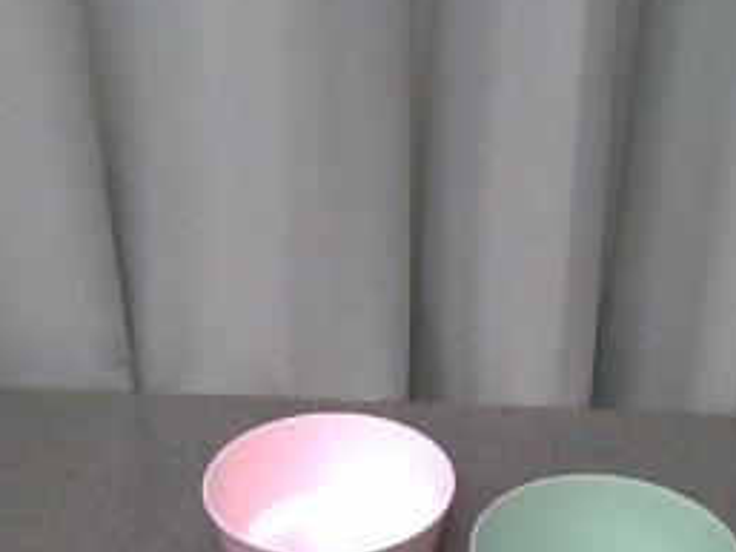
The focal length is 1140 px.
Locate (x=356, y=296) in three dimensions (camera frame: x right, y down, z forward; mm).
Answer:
(-7, 13, 683)

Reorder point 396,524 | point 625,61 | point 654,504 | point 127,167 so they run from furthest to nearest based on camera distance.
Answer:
point 127,167, point 625,61, point 396,524, point 654,504

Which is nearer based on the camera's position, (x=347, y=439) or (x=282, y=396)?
(x=347, y=439)

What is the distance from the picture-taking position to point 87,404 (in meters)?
0.705

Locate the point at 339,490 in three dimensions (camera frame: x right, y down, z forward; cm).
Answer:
(-1.5, 11.4, 59.8)

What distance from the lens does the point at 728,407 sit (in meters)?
0.703

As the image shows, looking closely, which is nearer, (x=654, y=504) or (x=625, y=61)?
(x=654, y=504)

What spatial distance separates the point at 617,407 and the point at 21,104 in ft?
1.327

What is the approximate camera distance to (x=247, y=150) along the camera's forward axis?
65.0 cm

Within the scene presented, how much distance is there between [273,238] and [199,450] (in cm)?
13.0

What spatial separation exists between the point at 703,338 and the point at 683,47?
0.582 feet

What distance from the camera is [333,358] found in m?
0.702

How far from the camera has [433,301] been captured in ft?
2.337

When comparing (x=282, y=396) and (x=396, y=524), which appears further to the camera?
(x=282, y=396)

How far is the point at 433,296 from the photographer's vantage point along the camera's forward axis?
27.97 inches

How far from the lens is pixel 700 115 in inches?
25.69

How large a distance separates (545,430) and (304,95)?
0.240 meters

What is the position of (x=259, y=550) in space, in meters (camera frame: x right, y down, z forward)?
(-0.049, 0.123, 0.503)

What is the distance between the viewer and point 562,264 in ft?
2.179

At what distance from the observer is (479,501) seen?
0.608 meters

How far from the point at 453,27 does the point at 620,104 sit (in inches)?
4.00

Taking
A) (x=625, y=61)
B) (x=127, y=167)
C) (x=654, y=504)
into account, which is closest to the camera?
(x=654, y=504)
